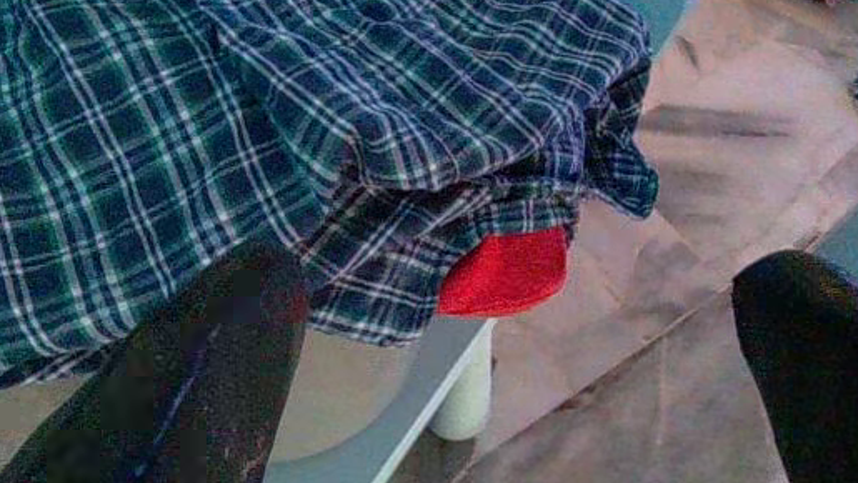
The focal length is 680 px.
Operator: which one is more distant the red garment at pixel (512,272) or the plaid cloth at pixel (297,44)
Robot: Farther: the red garment
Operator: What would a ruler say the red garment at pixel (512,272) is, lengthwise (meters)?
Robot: About 0.047 m, I think.
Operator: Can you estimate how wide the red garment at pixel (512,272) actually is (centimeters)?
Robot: Somewhere near 3.0 cm.
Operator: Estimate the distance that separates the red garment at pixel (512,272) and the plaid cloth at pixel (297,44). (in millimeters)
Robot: I'd say 109 mm.
